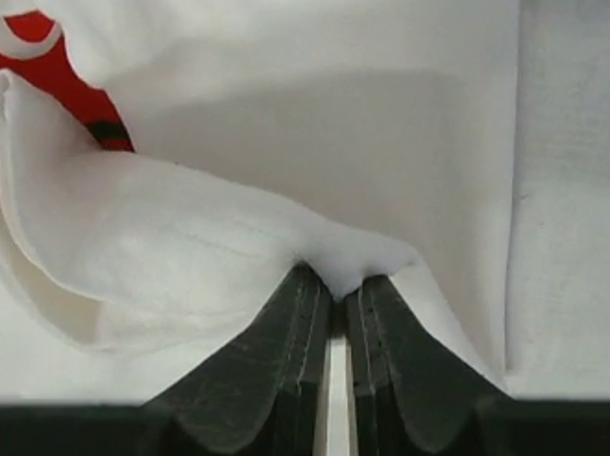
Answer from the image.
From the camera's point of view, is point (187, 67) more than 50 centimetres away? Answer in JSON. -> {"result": false}
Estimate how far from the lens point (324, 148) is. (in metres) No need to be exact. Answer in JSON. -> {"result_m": 0.20}
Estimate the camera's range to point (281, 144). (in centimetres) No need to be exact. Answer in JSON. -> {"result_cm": 21}
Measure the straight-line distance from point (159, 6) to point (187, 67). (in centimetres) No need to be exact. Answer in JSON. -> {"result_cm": 2}
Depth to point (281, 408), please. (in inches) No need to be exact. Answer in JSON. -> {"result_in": 3}
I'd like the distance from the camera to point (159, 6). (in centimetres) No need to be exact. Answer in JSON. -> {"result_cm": 18}
